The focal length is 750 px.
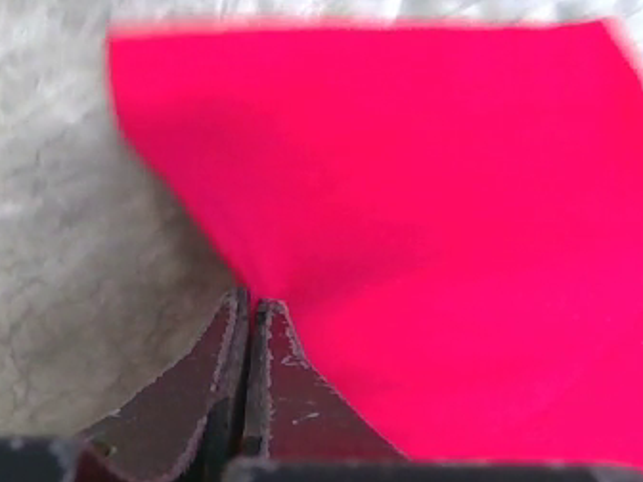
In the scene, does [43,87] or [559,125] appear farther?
[559,125]

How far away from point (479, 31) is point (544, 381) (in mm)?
110

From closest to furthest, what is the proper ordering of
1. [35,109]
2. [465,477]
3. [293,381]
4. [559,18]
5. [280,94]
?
[465,477] → [293,381] → [35,109] → [280,94] → [559,18]

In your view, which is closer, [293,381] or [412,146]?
[293,381]

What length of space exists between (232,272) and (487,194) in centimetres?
8.1

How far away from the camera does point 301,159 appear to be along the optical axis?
0.212m

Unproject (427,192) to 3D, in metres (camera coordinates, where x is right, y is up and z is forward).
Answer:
(0.031, 0.014, 0.222)

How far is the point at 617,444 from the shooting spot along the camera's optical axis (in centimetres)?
22.9

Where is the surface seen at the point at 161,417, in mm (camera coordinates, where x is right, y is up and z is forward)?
(-18, -20, 86)

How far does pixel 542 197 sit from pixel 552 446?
75 mm

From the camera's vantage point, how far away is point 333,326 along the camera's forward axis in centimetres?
21.1

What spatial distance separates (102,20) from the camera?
198mm

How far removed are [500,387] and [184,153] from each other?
11.3 centimetres

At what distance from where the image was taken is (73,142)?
194 millimetres

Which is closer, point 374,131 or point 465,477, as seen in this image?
point 465,477

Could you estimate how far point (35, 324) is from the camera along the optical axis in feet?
0.617

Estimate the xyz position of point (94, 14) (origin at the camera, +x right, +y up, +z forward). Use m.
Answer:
(-0.061, 0.061, 0.197)

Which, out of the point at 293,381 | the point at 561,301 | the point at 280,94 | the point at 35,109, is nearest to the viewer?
the point at 293,381

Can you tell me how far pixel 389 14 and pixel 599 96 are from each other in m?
0.075

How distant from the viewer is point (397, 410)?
0.212 meters

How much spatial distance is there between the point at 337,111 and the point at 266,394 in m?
0.135

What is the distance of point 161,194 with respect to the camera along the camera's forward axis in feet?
0.662

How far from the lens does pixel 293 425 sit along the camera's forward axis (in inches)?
3.32
